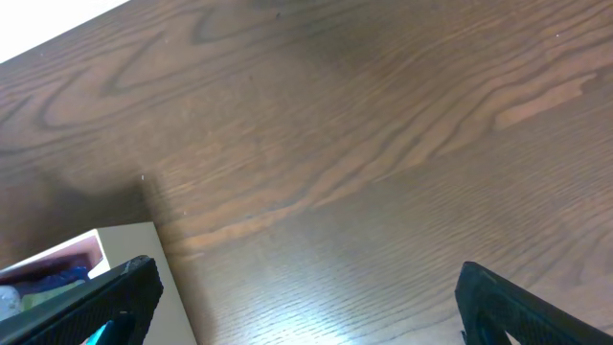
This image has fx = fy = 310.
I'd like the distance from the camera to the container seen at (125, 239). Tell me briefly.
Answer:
About 32 cm.
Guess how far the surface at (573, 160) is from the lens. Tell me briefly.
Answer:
The surface at (573, 160) sits about 33 cm away.
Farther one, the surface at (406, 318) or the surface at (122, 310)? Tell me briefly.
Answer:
The surface at (406, 318).
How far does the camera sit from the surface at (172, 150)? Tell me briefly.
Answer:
That's 39 cm.
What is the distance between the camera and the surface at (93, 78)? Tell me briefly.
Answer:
I'd say 41 cm.
